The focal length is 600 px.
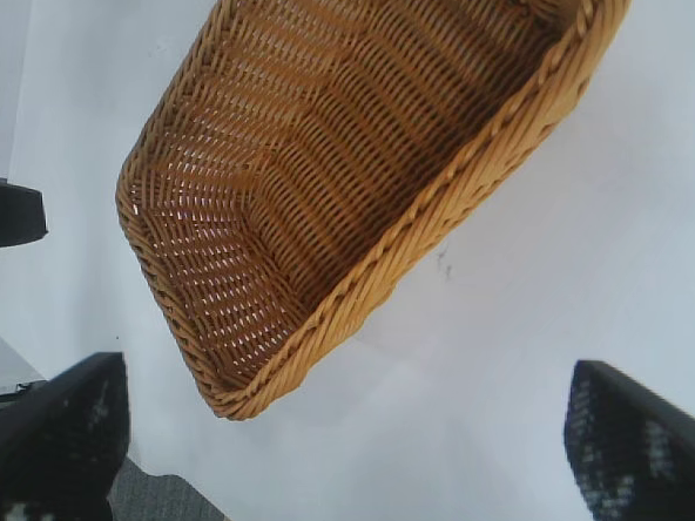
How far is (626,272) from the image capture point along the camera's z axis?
0.893 ft

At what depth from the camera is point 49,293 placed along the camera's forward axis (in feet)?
2.04

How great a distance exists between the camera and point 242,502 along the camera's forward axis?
0.43 metres

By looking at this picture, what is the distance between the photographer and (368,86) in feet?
1.19

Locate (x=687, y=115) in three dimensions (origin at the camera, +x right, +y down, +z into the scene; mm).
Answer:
(145, -62, 257)

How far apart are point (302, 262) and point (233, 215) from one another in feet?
0.22

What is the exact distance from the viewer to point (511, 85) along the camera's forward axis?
30.4 centimetres

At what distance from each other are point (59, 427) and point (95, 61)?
0.56 meters

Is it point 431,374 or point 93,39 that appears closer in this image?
point 431,374

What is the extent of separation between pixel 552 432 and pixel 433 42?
0.703ft

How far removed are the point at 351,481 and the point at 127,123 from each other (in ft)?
1.19

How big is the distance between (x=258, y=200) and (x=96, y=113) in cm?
25.1

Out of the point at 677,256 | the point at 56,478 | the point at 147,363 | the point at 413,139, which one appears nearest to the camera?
the point at 56,478

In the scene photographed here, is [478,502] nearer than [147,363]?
Yes

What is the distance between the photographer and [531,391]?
29.5 centimetres

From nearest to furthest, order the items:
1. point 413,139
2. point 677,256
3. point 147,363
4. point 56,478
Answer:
point 56,478 < point 677,256 < point 413,139 < point 147,363

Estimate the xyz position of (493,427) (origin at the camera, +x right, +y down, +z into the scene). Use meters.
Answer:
(0.073, 0.084, 0.307)

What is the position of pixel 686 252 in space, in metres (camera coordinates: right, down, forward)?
(0.143, -0.003, 0.256)

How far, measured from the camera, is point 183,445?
0.48m

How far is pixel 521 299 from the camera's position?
0.30 meters

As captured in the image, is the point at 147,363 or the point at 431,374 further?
the point at 147,363

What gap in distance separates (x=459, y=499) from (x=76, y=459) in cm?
26.1

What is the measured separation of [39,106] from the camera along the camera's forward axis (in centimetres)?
64.3
